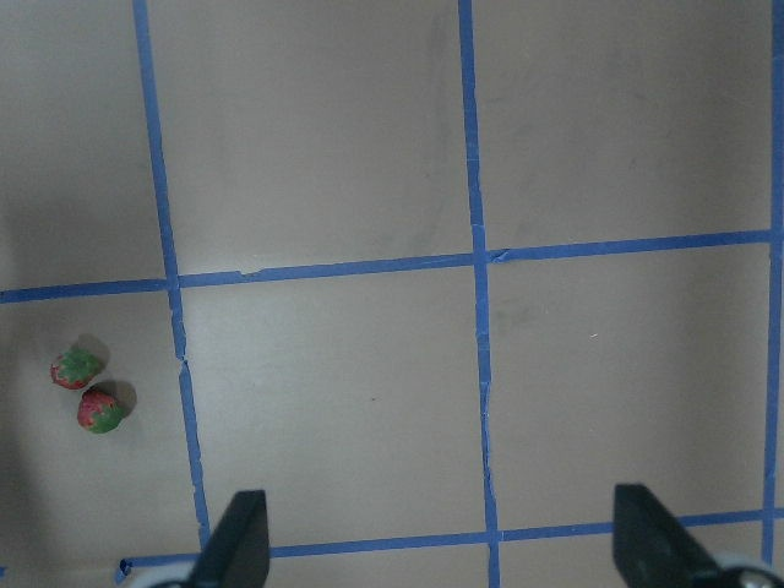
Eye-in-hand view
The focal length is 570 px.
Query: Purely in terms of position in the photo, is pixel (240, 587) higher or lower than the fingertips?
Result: lower
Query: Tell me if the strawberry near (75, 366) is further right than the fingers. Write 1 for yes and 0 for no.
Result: 0
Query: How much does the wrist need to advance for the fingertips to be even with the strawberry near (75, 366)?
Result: 272mm
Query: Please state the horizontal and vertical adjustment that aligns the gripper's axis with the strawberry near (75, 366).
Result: 260mm left / 26mm down
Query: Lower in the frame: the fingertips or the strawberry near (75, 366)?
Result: the fingertips
